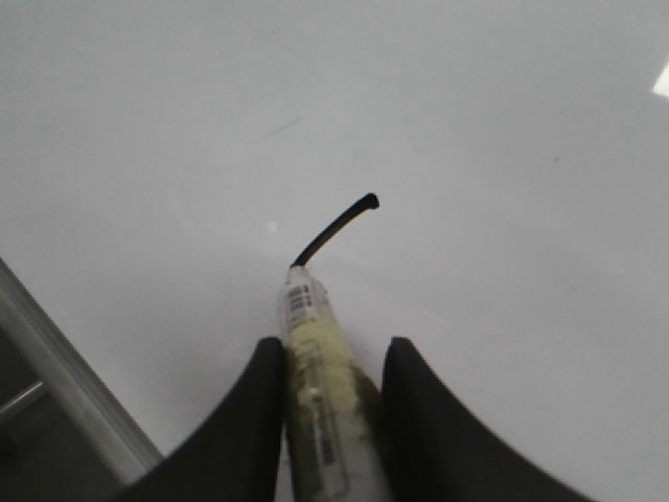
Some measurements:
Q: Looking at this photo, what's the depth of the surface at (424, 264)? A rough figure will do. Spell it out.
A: Seven inches.
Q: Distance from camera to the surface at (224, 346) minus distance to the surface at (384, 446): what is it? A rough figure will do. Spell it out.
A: Four inches.
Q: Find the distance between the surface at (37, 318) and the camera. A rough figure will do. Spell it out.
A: Eight inches.
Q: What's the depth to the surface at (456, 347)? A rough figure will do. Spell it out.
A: Seven inches.
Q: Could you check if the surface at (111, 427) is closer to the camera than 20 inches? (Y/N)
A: Y.
